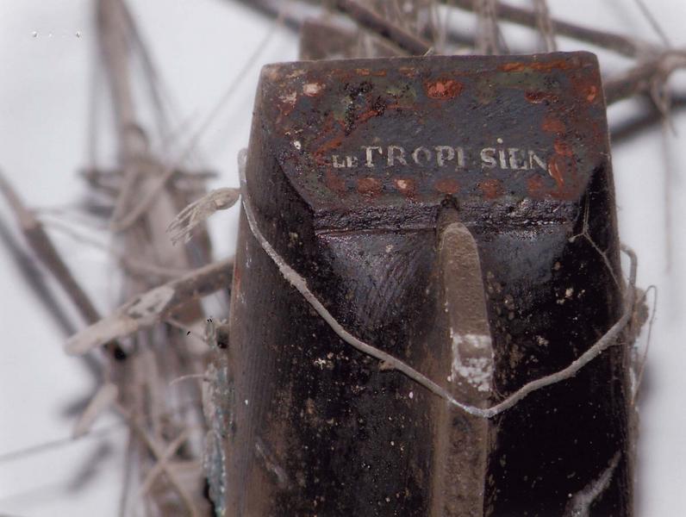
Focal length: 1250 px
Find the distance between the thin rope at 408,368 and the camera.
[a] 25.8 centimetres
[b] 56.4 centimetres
a
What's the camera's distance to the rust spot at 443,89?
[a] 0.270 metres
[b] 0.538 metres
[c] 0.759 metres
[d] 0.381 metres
a
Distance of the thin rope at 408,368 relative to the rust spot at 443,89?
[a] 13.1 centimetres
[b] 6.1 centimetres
b
